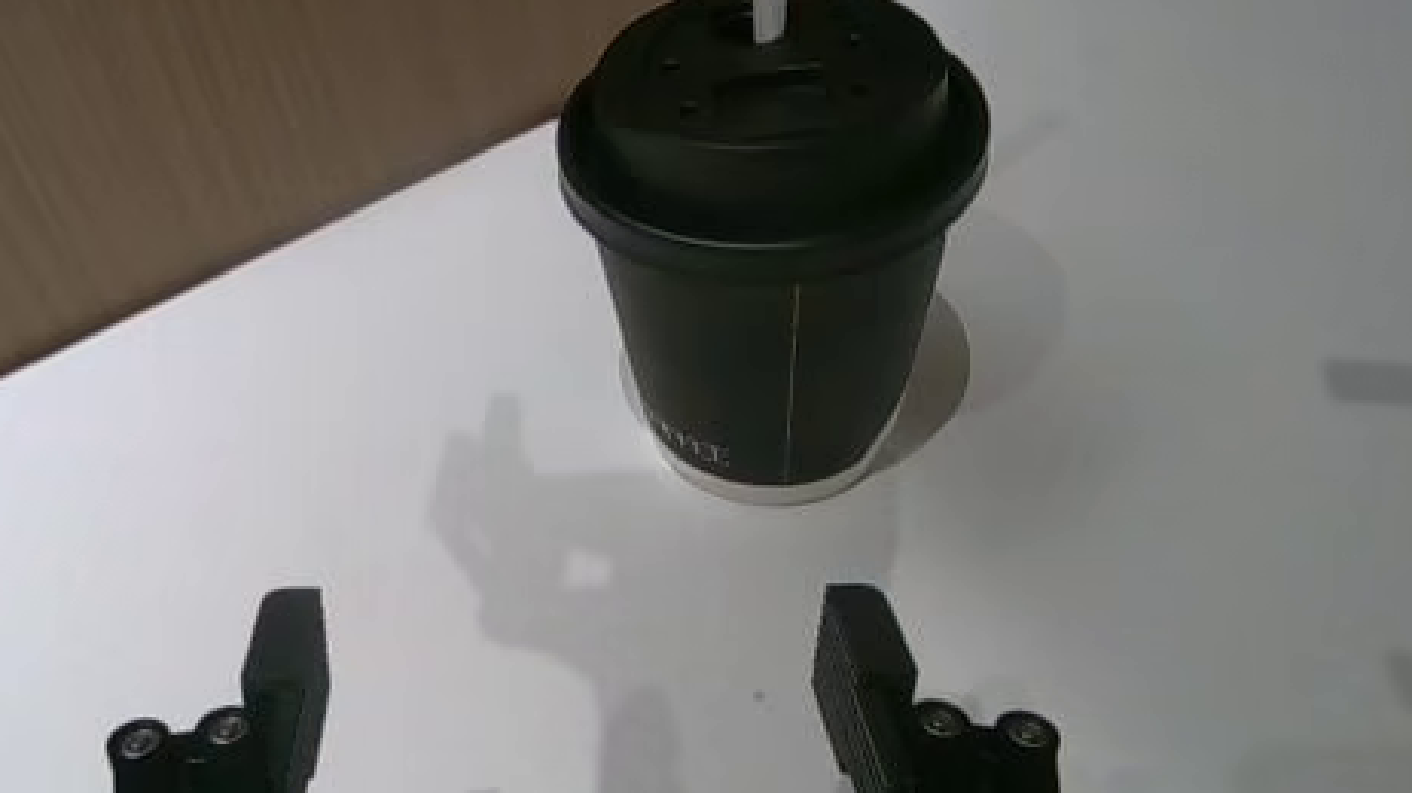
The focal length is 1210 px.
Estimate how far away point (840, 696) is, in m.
0.17
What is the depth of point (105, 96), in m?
0.34
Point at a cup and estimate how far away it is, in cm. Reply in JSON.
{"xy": [766, 190], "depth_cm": 23.3}
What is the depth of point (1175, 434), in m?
0.30
